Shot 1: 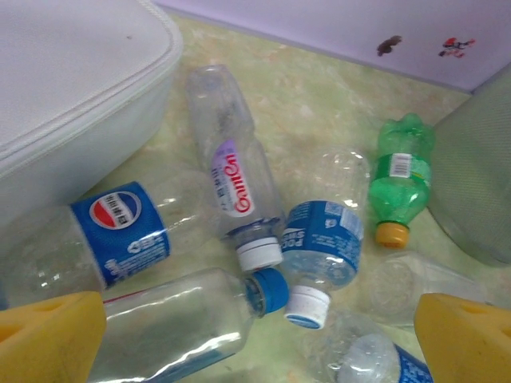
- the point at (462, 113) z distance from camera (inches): 14.9
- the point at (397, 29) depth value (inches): 19.3
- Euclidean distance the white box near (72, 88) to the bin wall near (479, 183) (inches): 15.3
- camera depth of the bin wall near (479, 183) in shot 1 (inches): 13.4
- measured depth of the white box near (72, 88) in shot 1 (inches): 6.5
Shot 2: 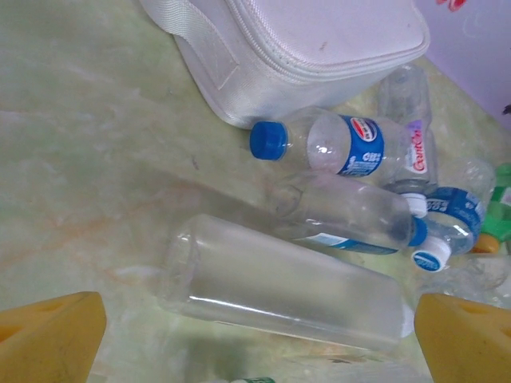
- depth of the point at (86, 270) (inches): 7.4
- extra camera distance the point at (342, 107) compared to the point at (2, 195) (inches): 7.0
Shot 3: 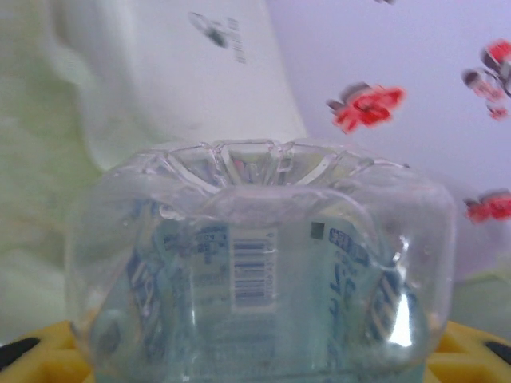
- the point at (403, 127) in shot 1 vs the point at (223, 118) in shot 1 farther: point at (403, 127) in shot 1
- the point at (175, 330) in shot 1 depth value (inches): 6.6
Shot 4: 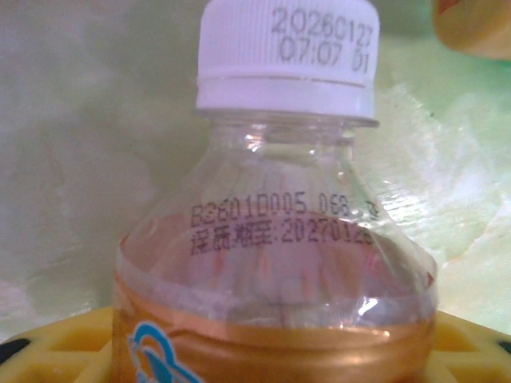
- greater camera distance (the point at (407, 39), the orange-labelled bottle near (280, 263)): point at (407, 39)
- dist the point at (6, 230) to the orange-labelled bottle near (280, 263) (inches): 3.3
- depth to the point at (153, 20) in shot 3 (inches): 9.7
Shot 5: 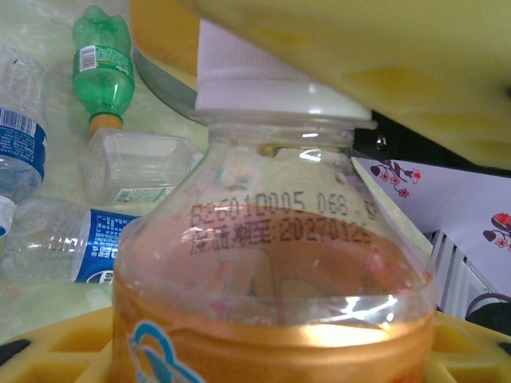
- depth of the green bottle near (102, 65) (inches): 12.5
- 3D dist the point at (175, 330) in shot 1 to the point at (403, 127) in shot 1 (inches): 12.7
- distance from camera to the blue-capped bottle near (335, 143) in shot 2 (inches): 10.0
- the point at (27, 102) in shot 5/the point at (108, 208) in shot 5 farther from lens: point at (108, 208) in shot 5
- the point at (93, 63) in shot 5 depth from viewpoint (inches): 12.5
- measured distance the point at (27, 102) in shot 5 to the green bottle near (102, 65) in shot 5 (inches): 3.7
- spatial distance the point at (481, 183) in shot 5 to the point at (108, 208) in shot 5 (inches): 24.6
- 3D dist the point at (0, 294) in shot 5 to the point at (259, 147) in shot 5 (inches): 10.1
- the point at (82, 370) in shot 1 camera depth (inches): 3.3
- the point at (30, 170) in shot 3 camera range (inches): 9.2
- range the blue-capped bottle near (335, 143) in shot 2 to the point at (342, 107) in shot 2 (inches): 4.8
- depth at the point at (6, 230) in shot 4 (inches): 3.5
